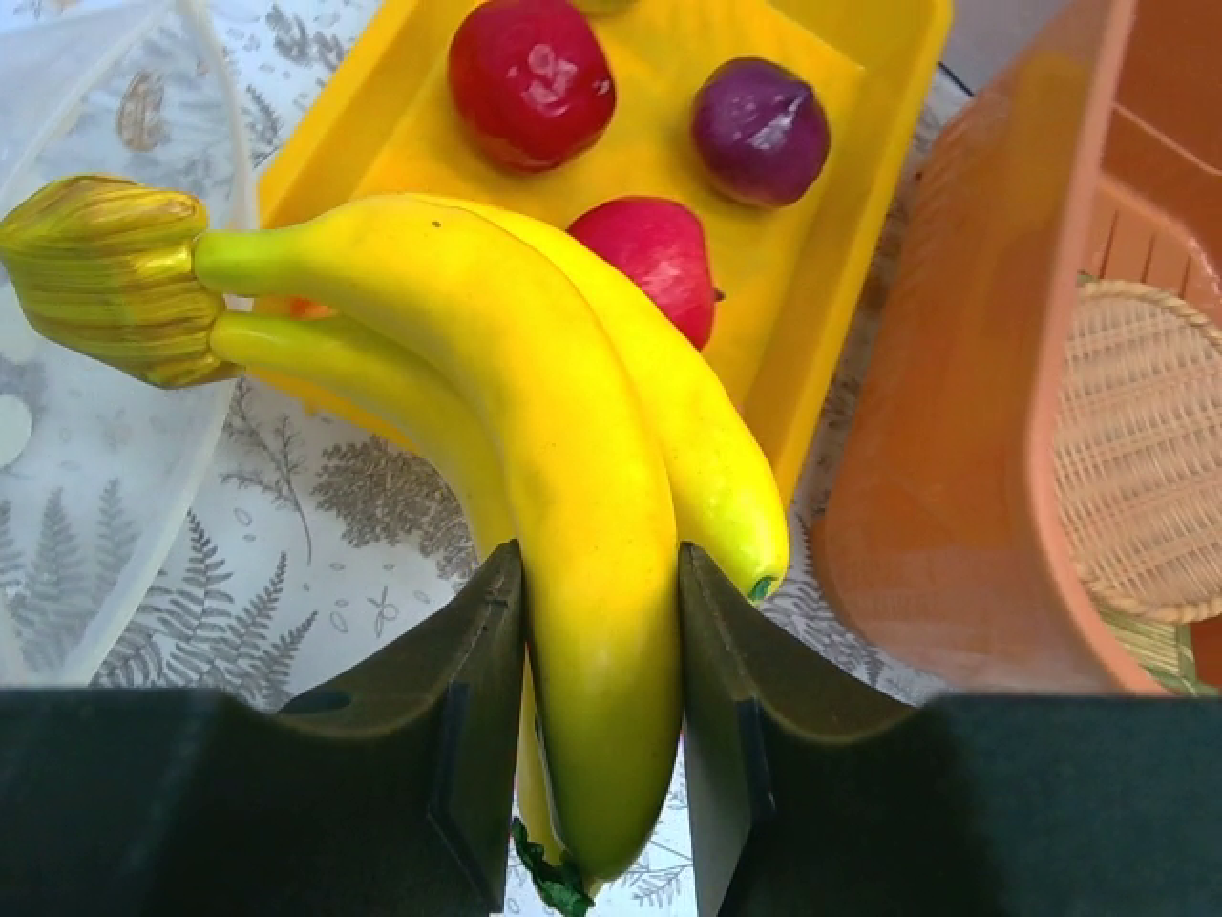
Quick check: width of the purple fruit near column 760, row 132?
7.3 centimeters

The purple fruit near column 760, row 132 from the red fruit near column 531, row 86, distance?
11.8 centimeters

